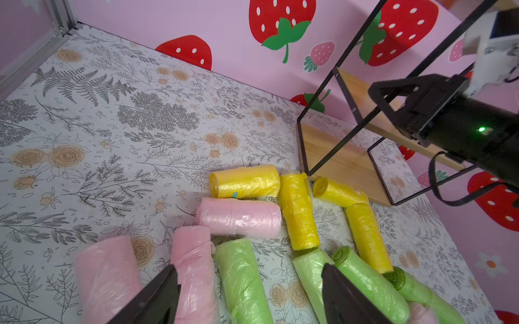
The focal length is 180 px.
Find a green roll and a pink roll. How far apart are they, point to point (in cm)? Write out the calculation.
Green roll: at (235, 258), depth ≈ 25.3 cm
Pink roll: at (249, 218), depth ≈ 29.0 cm
Gap in the image plane ≈ 4.6 cm
Depth gap = 29.0 - 25.3 = 3.7 cm
Distance = sqrt(gap in the image plane^2 + depth gap^2) = sqrt(4.6^2 + 3.7^2) = 5.9 cm
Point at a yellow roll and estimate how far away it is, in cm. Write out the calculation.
Position in the image: (244, 181)
Edges: (209, 183), (279, 180)
Size in pixels = sqrt((279 - 209)^2 + (183 - 180)^2) = 70 px
Actual size ≈ 13.3 cm
Depth = focal length * actual size / size in pixels = 180 * 13.3 / 70 = 34.2 cm
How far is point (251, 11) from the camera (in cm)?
43.9
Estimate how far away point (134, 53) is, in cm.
44.7
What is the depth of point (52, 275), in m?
0.21
